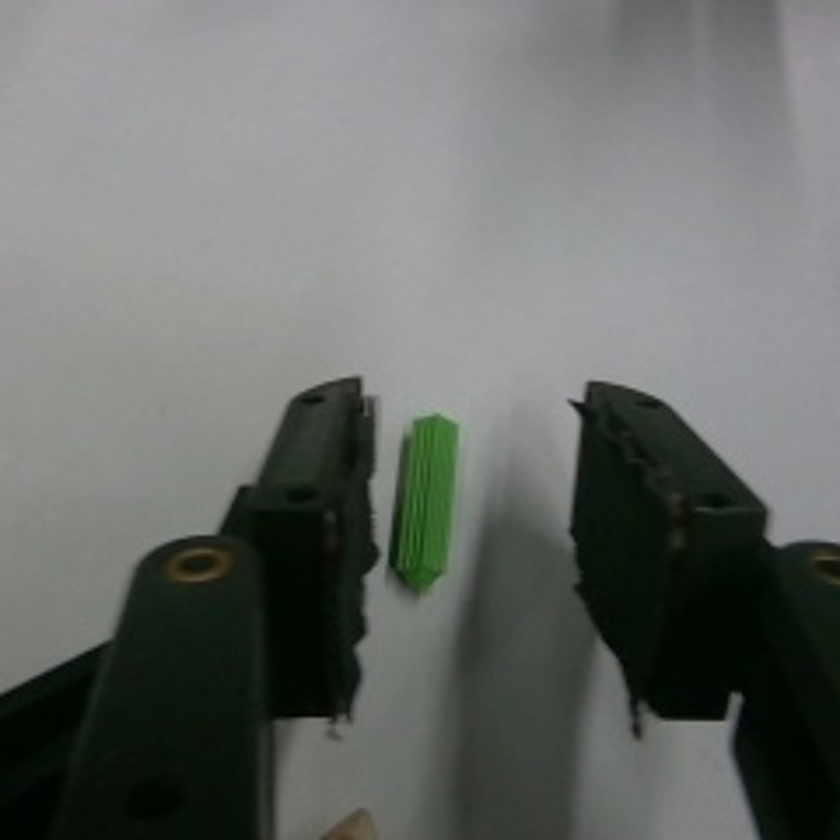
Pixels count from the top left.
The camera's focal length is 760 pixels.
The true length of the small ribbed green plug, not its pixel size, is 1.1 in.
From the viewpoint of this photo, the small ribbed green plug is 4.4 in away.
